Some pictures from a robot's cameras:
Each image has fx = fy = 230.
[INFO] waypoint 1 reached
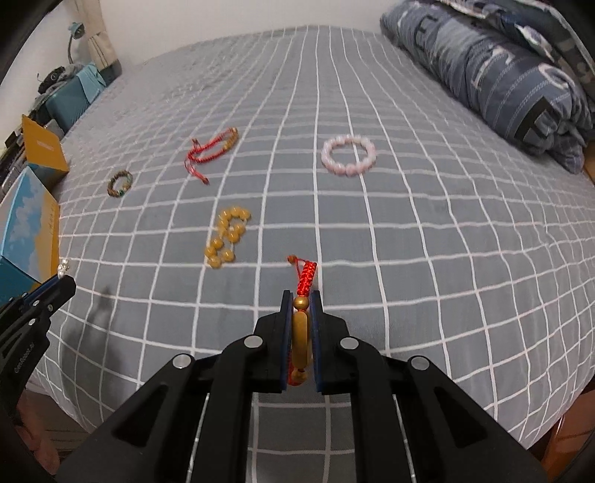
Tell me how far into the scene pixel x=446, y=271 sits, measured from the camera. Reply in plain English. The camera is 0.175 m from pixel x=446, y=271.
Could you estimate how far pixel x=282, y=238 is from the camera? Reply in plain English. Somewhere near 0.197 m.
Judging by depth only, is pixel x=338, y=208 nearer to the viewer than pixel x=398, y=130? Yes.
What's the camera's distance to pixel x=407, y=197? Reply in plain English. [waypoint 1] That's 0.218 m.
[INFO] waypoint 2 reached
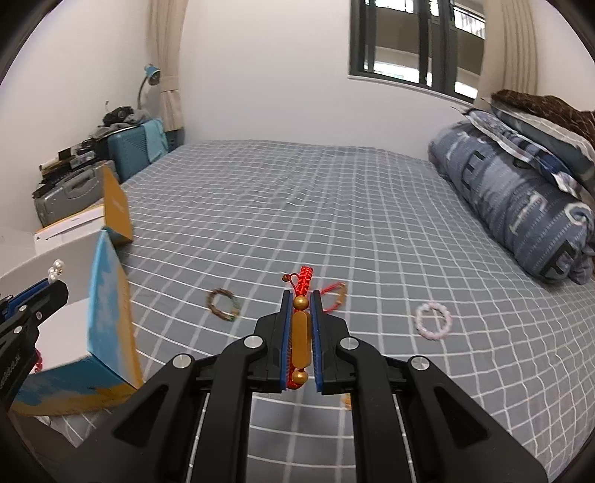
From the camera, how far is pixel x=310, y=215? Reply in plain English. Its depth is about 0.602 m.
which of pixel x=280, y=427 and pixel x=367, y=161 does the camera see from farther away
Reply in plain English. Pixel x=367, y=161, by depth.
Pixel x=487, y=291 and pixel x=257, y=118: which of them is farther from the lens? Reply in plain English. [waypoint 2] It would be pixel x=257, y=118.
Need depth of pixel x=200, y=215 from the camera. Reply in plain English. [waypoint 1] Estimated at 0.211 m.
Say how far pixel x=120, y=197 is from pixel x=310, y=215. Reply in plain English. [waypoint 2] I'd say 0.479 m.
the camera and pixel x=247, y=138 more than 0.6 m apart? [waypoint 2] Yes.
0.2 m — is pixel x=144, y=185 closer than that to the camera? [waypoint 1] No.
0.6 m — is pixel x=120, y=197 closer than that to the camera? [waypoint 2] Yes.
